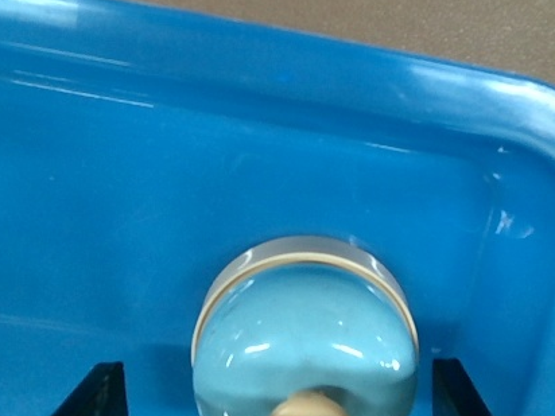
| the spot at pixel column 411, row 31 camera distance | 13.5 centimetres |
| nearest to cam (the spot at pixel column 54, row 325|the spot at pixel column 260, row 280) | The spot at pixel column 260, row 280 |
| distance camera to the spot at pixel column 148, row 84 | 13.6 centimetres |
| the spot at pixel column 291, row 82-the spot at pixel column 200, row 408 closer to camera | The spot at pixel column 291, row 82 |
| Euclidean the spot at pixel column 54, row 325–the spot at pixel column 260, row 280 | 7.1 centimetres |
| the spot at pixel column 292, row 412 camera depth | 11.7 centimetres |
